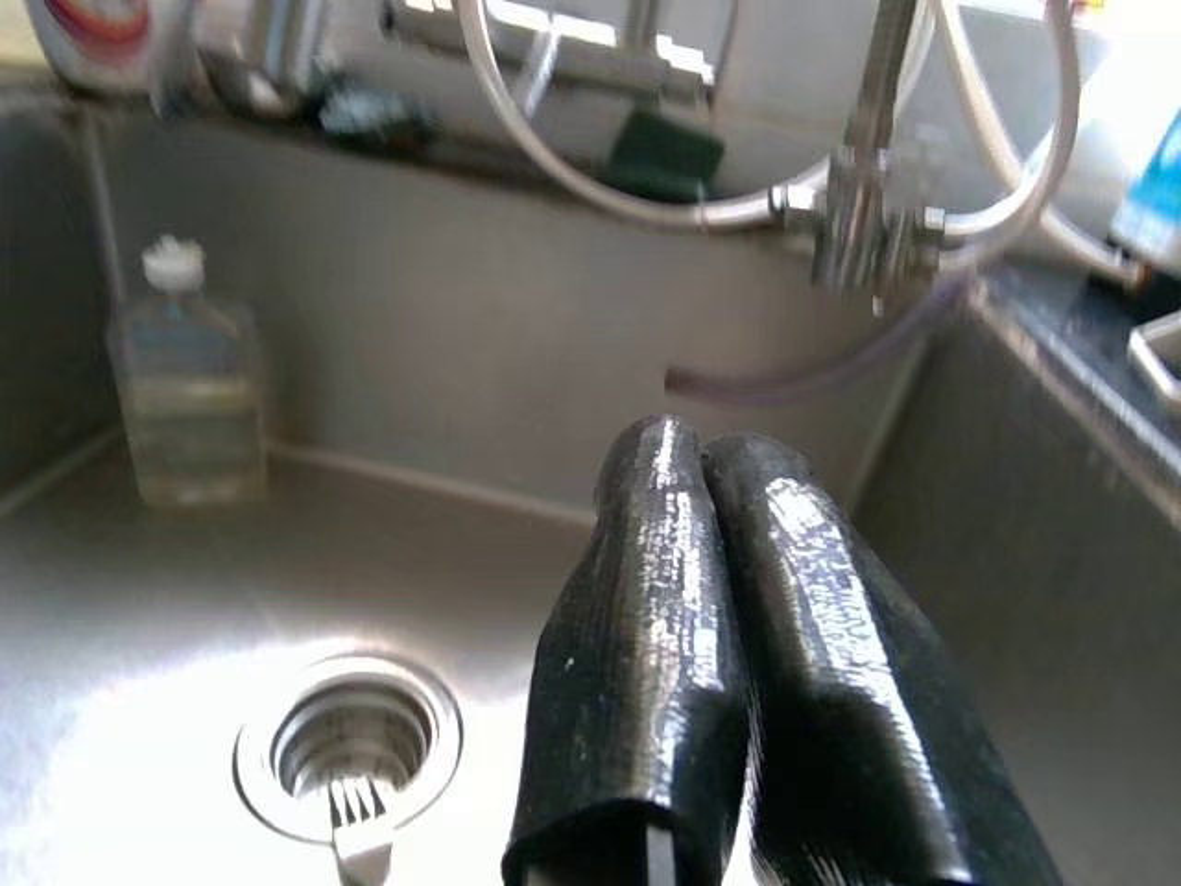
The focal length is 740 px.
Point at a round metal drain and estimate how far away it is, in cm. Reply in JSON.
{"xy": [358, 715], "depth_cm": 40.5}
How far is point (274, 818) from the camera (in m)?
0.340
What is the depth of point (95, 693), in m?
0.383
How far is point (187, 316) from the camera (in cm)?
44.6
